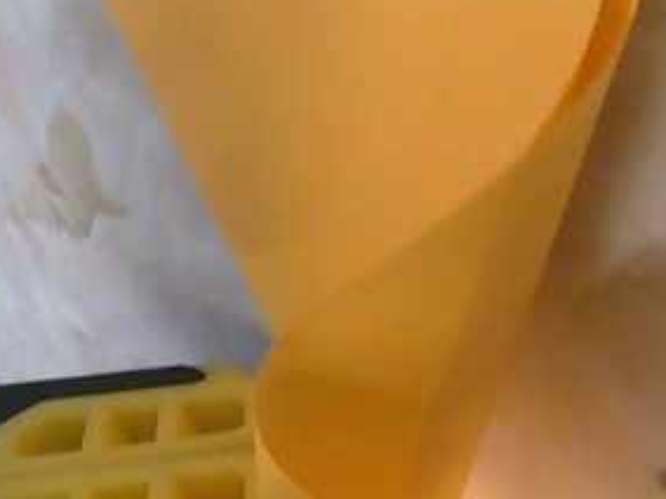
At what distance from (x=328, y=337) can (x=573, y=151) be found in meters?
0.034

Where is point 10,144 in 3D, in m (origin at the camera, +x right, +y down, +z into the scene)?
(-0.079, -0.026, 0.244)

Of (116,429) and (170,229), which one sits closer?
(116,429)

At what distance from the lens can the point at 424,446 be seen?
0.357 ft

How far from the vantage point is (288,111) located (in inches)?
5.35

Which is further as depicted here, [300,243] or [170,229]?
[170,229]

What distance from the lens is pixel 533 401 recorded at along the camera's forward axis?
11.5 centimetres

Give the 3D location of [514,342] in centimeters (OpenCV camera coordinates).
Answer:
(2.1, 1.1, 10.5)

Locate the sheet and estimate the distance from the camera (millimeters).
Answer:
[389, 180], 122 millimeters

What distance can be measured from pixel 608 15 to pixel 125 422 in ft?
0.325

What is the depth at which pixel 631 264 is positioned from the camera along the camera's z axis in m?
0.095

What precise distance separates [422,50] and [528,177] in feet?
0.080

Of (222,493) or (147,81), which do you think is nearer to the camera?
(222,493)

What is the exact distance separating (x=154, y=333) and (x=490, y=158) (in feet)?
0.410

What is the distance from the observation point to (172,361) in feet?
0.688

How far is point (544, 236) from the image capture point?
0.097m

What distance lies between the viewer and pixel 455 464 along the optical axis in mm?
113

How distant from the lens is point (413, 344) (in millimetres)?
102
